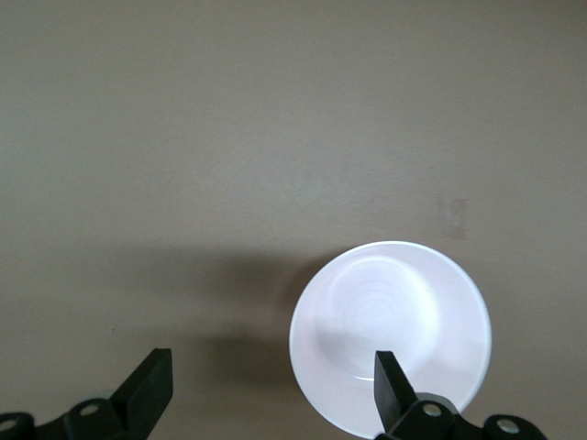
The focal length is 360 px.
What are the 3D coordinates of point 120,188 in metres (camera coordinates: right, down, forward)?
(-0.122, -0.025, 0.246)

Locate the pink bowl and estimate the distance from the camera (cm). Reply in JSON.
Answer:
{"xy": [390, 316], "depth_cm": 25.0}

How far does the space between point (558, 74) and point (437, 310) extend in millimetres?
187

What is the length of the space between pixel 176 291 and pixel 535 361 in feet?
0.853

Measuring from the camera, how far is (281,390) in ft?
0.823

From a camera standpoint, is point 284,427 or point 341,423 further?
point 284,427

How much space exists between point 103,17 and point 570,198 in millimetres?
351

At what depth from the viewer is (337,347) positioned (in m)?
0.249

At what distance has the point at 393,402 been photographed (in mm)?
117

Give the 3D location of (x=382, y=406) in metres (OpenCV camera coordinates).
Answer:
(0.033, 0.070, 0.134)

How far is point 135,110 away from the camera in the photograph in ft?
0.802

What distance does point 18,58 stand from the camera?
9.52 inches

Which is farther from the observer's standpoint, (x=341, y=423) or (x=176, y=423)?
(x=176, y=423)

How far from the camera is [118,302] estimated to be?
9.73 inches

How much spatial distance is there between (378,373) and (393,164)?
15.3 cm

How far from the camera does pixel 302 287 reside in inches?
9.86

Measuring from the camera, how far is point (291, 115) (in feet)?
0.810
